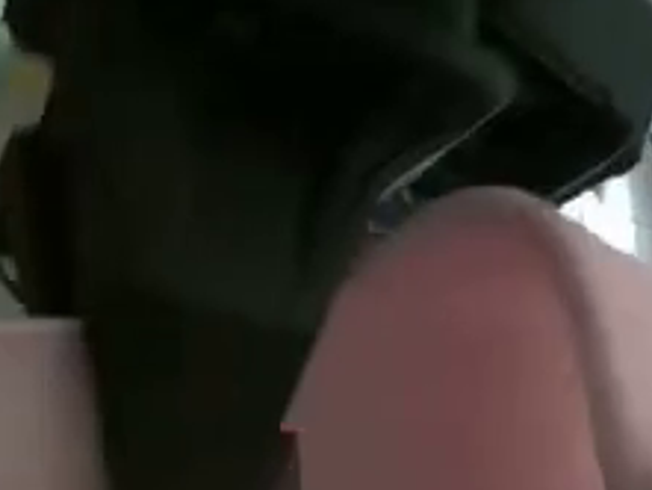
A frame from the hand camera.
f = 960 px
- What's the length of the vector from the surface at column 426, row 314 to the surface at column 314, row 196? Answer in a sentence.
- A string stretched from the surface at column 426, row 314 to the surface at column 314, row 196 would measure 2 centimeters.
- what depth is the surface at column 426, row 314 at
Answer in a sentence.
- The distance between the camera and the surface at column 426, row 314 comes out to 12 centimeters.
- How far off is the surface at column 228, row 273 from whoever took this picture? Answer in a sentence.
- The surface at column 228, row 273 has a depth from the camera of 12 centimeters.
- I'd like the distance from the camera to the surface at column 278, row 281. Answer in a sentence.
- The surface at column 278, row 281 has a depth from the camera of 13 centimeters.
